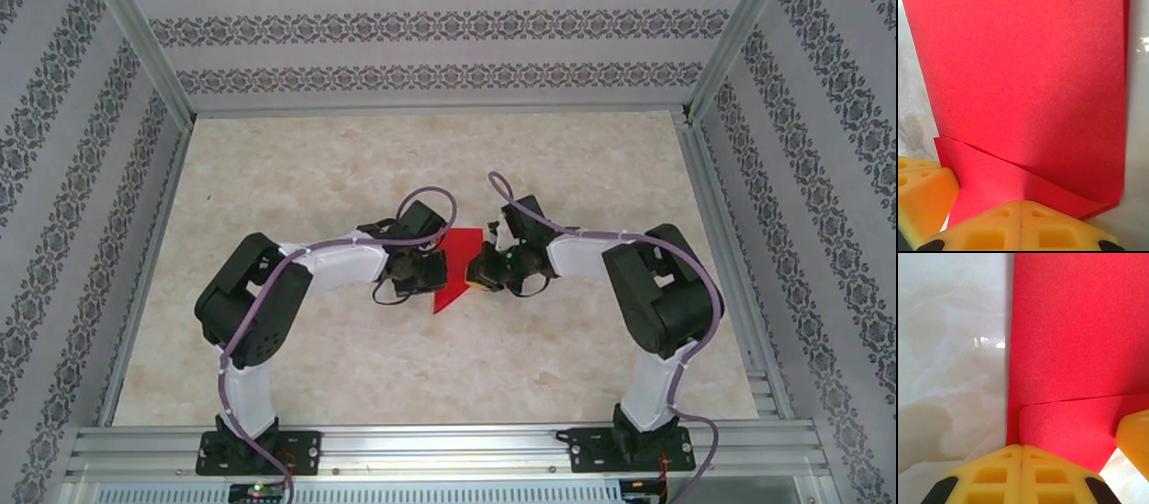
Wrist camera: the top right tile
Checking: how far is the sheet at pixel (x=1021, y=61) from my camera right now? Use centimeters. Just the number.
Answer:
7.4
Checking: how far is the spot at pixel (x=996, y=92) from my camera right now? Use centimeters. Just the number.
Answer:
8.5
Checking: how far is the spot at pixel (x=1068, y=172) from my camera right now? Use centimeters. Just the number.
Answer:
7.5
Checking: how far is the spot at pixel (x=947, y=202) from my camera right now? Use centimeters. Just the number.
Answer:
11.0
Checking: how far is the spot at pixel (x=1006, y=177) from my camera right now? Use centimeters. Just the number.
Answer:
9.6
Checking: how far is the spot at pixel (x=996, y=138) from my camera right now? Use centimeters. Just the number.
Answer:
9.4
